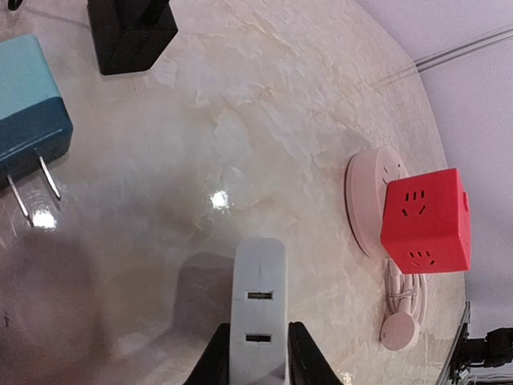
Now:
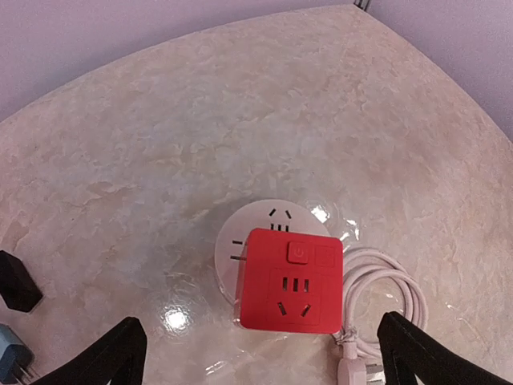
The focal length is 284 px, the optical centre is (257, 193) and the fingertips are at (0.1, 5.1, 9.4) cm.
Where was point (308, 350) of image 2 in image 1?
[374, 298]
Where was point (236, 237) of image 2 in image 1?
[386, 166]
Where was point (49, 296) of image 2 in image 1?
[157, 77]
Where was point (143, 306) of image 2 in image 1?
[285, 176]
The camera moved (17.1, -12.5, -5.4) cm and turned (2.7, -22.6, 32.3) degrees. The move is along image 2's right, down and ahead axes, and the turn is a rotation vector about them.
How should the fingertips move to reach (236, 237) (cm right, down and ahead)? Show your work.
Same point in image 1: (386, 166)
Lens distortion: large, but it mostly cancels out here
With the camera's turn undone = (386, 166) rotated by (-2.7, 22.6, -32.3) degrees = (505, 53)
Shift in x = 505 − 236 = 269 px
Pixels from centre = 505 − 257 = 248 px
Depth = (focal length × move right − pixels from centre × move ahead) ÷ shift = (284 × 17.1 − 248 × (-5.4)) ÷ 269 = (4856.4 − (-1339.2)) ÷ 269 = 6195.6 ÷ 269 = 23.0 cm
Right of the camera = (x − centre x) × depth ÷ focal length = (236 − 257) × 23.0 ÷ 284 = -1.7 cm
Down from the camera = (y − centre y) × depth ÷ focal length = (237 − 193) × 23.0 ÷ 284 = 3.6 cm
Offset = (right, down, depth) − fingertips = (-1.7, 3.6, 23.0) − (0.1, 5.1, 9.4) = (-1.8, -1.5, 13.6) cm
Is that point where the fingertips would close? no
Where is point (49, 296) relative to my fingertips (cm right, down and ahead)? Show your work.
Same point in image 1: (157, 77)
Lens distortion: too large to triangulate
Depth ≈ 19.9 cm
Right of the camera ≈ -19.1 cm
Down from the camera ≈ 9.5 cm
Offset = (right, down, depth) − fingertips = (-19.1, 9.5, 19.9) − (0.1, 5.1, 9.4) = (-19.2, 4.4, 10.5) cm
Is that point where the fingertips would close? no
